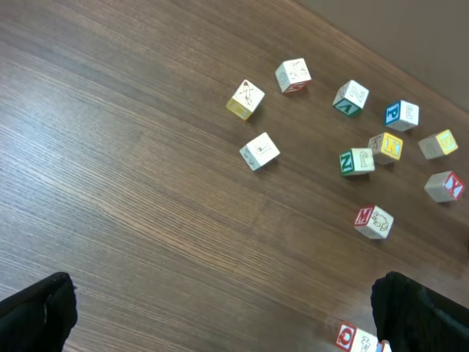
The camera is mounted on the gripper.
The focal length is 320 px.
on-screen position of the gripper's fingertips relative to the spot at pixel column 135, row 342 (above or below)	above
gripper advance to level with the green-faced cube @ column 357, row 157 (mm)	291
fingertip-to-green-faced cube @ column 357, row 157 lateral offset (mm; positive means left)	-157
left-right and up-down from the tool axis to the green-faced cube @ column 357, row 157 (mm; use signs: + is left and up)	(-157, -79)
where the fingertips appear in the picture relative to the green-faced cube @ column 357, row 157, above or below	below
